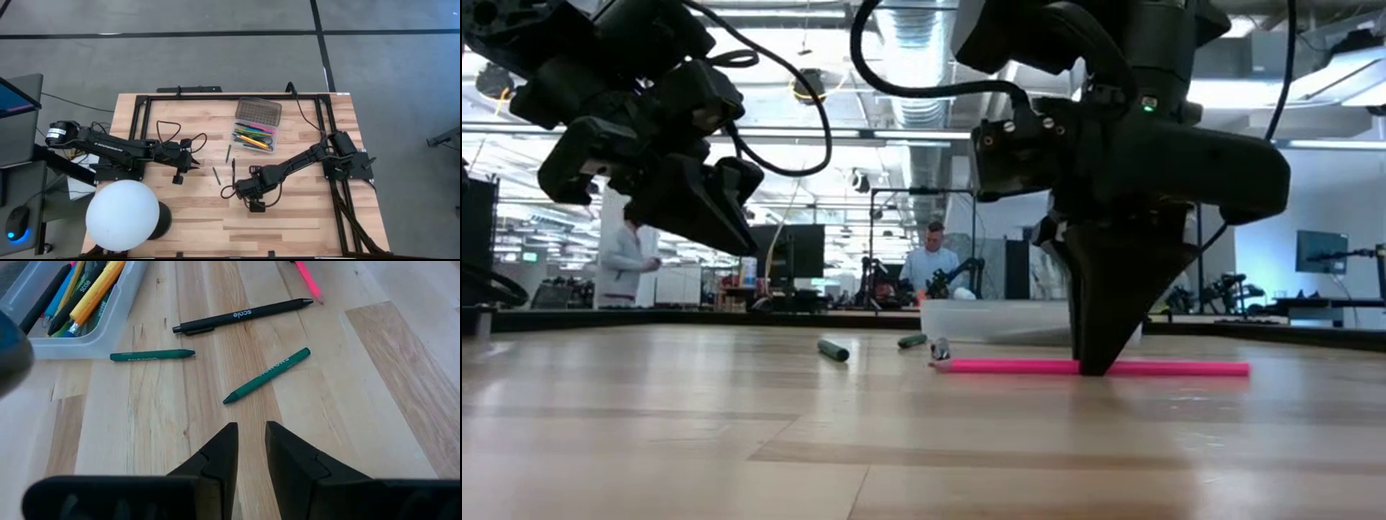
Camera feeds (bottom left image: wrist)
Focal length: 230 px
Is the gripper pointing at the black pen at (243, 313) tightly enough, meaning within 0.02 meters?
No
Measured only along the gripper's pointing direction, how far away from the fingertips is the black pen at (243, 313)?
The remaining forward travel before the fingers are even with the black pen at (243, 313) is 0.152 meters.
